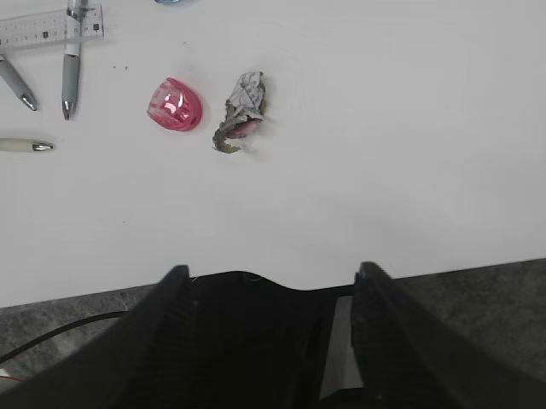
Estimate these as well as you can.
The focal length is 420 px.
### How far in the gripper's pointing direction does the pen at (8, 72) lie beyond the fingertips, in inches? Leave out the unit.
11.6

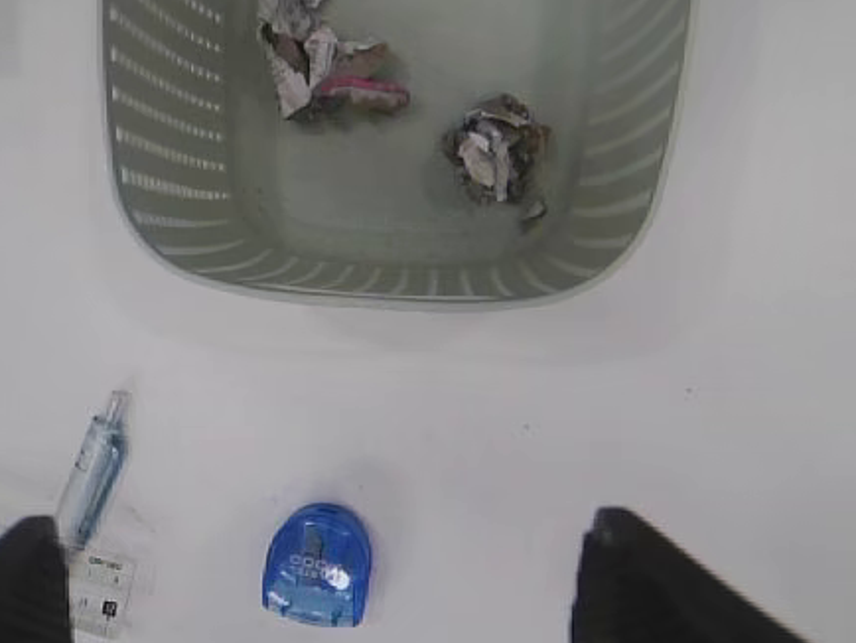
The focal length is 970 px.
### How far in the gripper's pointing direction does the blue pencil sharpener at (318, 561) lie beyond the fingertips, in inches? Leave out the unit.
6.7

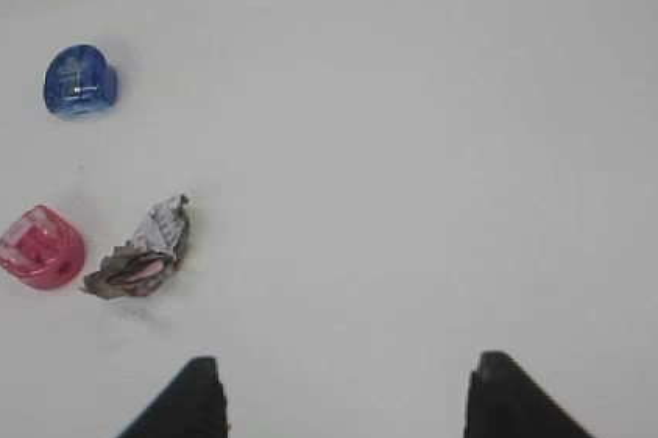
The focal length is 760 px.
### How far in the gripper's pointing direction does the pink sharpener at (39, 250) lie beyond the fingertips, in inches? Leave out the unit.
9.6

